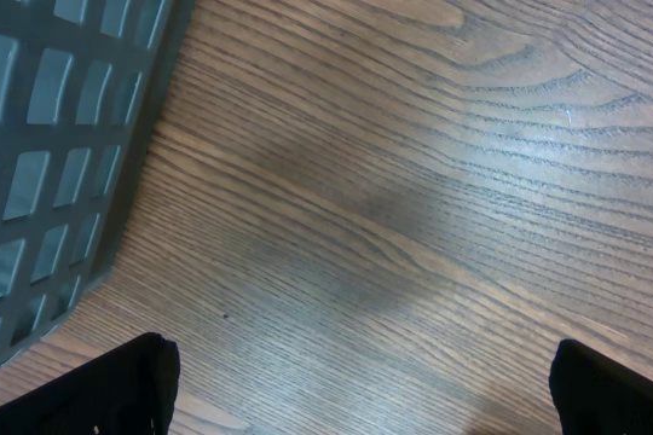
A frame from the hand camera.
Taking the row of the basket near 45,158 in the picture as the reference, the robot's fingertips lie below it.
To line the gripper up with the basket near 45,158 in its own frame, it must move 29 millimetres up.
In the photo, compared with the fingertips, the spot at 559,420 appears lower.
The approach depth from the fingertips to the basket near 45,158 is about 66 millimetres.
